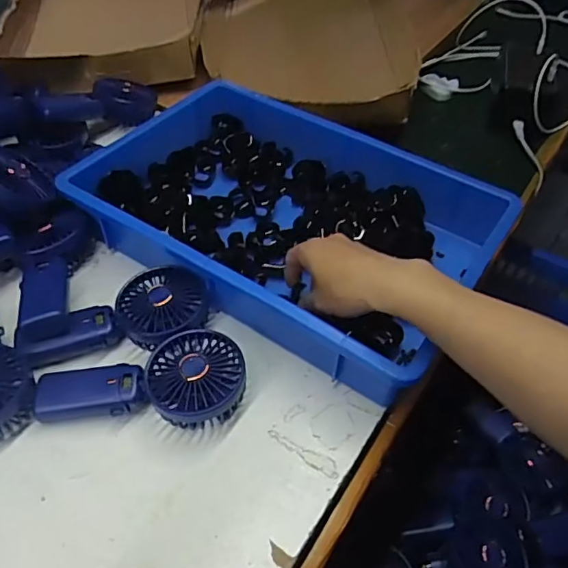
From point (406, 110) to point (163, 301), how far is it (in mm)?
485

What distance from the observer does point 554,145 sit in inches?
33.21

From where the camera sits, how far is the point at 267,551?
0.416m

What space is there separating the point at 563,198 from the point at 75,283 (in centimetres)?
103.9

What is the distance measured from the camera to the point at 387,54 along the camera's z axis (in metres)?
0.950

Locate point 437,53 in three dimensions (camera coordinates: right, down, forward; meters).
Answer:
(0.298, -0.448, 1.043)

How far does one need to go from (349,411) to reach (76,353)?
0.865ft

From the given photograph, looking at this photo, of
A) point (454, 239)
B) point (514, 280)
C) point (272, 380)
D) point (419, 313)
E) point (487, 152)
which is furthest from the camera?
point (514, 280)

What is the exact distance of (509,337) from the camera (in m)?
0.357

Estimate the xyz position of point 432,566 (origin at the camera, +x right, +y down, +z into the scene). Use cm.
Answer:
(18.1, 34.3, 65.4)

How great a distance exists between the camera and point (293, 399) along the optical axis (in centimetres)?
50.5

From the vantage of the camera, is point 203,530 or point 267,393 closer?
point 203,530

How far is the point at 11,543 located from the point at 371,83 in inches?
30.31

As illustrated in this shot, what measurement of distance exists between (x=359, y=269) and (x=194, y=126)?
0.394 m

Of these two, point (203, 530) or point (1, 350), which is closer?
point (203, 530)

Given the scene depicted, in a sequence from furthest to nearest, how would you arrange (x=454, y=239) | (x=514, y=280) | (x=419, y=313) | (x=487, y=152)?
(x=514, y=280), (x=487, y=152), (x=454, y=239), (x=419, y=313)

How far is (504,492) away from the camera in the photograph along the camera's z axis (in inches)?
27.49

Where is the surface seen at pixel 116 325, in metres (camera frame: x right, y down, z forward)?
(-0.161, 0.040, 0.519)

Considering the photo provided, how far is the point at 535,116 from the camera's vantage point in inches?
31.71

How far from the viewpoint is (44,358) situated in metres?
0.506

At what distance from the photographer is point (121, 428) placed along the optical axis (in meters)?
0.480

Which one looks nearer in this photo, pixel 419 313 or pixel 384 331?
pixel 419 313
